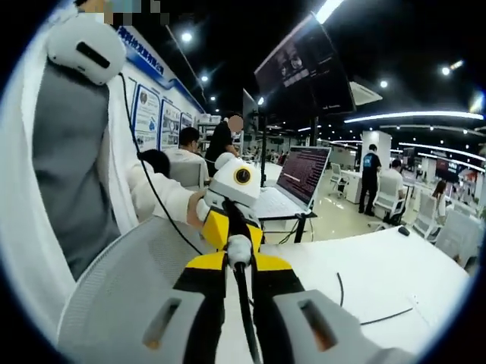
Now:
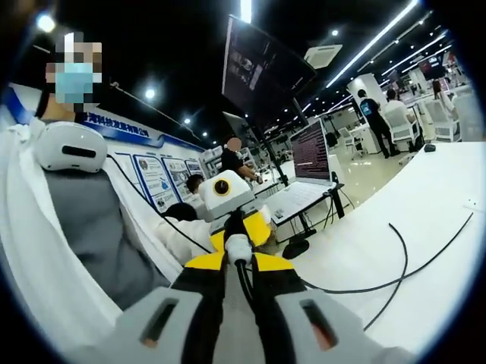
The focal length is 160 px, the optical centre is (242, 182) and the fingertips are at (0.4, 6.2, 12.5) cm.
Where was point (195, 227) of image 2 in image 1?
[171, 188]
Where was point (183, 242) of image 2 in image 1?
[150, 196]
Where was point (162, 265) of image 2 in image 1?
[120, 212]
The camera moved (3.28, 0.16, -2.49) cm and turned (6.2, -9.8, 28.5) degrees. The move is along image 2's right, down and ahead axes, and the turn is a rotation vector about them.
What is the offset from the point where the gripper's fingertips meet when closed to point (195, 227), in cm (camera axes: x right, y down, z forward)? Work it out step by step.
Match in image 1: (171, 188)
Lens distortion: too large to triangulate
Depth by eye ≈ 34.4 cm
Right of the camera ≈ -10.8 cm
Down from the camera ≈ 10.3 cm
From the fingertips = (right, down, depth) - fingertips = (-10.8, 10.3, 34.4) - (0.4, 6.2, 12.5) = (-11.2, 4.1, 21.9) cm
Would closing now pinch that exact spot? no
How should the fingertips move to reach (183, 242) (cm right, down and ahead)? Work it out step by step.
Match in image 1: (150, 196)
Lens distortion: too large to triangulate
Depth by eye ≈ 31.6 cm
Right of the camera ≈ -13.0 cm
Down from the camera ≈ 13.0 cm
From the fingertips = (right, down, depth) - fingertips = (-13.0, 13.0, 31.6) - (0.4, 6.2, 12.5) = (-13.4, 6.8, 19.1) cm
Would closing now pinch that exact spot? no
